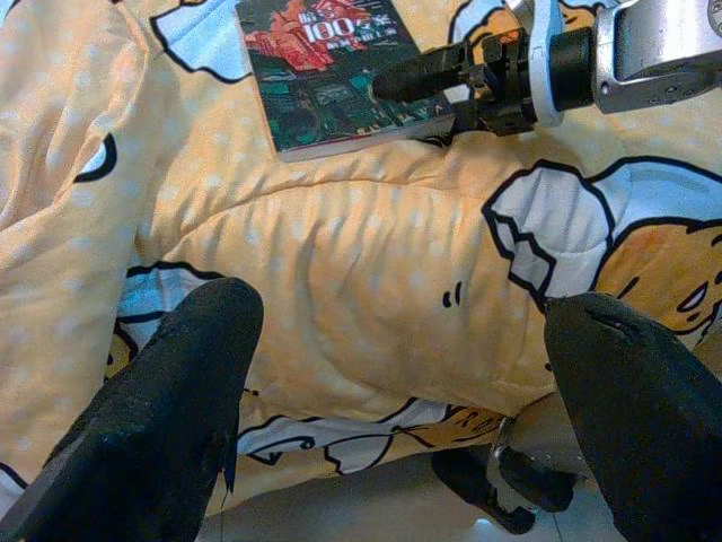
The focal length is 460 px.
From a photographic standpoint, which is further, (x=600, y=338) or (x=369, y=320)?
(x=369, y=320)

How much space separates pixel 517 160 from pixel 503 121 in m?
0.042

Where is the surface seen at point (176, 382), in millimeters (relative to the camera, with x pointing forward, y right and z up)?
(65, -26, -15)

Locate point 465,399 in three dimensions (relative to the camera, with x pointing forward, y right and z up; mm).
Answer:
(482, 104, -130)

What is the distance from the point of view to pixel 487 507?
76.6cm

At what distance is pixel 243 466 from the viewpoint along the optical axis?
0.548 meters

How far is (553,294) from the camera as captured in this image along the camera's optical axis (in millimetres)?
371

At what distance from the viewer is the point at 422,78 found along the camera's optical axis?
32.6cm

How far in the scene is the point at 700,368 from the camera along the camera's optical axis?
0.070m

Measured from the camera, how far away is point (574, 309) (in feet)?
0.301

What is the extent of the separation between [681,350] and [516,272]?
0.291m

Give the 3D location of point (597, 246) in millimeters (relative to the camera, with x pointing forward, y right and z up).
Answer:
(353, 177, 21)

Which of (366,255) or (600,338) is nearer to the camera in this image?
(600,338)

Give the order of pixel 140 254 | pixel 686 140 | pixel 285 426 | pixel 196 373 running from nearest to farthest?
pixel 196 373
pixel 140 254
pixel 686 140
pixel 285 426

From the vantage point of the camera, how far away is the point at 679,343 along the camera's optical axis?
0.075 metres

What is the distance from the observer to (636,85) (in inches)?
10.34

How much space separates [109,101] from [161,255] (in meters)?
0.107

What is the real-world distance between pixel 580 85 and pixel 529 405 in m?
0.324

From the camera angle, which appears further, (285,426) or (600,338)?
(285,426)

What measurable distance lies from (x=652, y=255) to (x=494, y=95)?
7.20 inches

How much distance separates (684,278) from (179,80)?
435mm

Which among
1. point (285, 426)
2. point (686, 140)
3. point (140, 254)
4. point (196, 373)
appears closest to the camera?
point (196, 373)

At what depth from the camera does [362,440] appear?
0.556 metres
